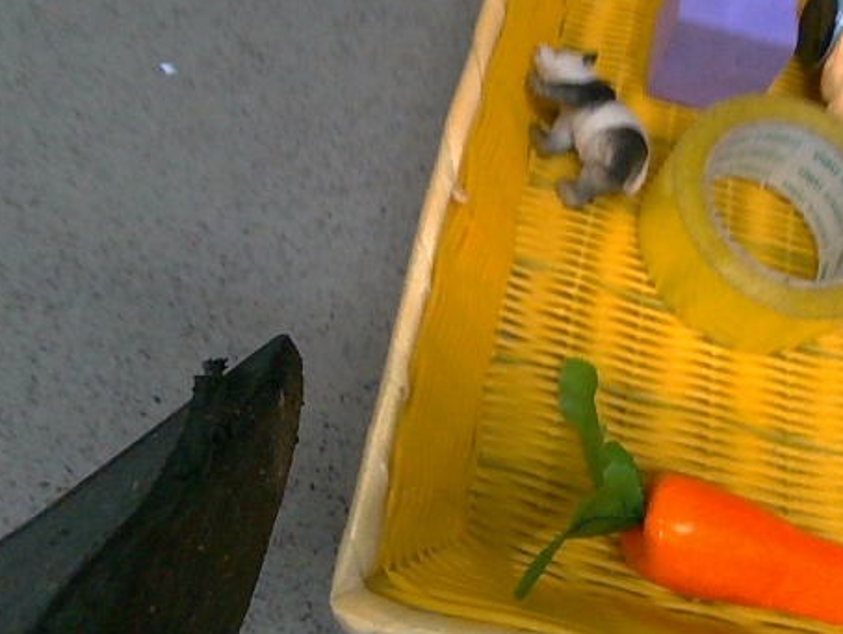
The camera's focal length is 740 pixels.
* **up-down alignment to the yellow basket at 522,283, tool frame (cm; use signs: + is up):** -12
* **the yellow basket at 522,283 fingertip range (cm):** 23
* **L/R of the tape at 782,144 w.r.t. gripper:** right
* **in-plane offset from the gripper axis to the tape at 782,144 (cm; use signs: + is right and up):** 11, -7
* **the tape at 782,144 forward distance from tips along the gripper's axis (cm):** 24
